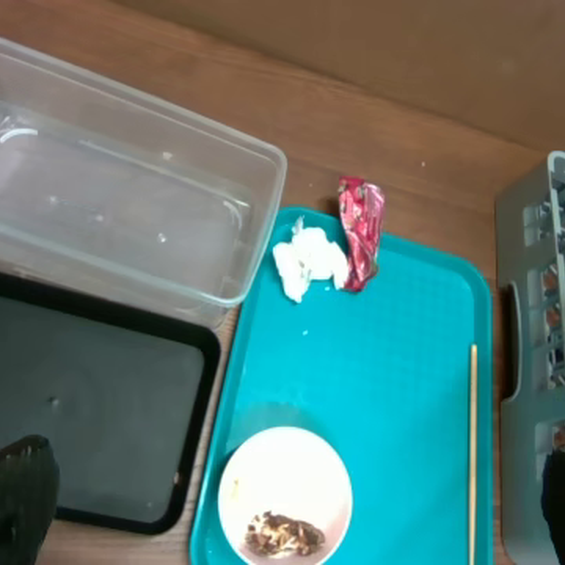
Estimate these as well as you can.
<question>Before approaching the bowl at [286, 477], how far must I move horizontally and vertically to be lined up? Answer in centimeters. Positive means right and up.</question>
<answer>[-1.6, -30.4]</answer>
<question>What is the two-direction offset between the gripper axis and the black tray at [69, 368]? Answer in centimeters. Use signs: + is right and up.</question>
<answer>[-21.7, -20.6]</answer>
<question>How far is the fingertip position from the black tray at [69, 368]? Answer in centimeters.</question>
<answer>43.6</answer>
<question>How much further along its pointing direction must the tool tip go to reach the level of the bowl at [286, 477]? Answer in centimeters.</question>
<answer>28.0</answer>
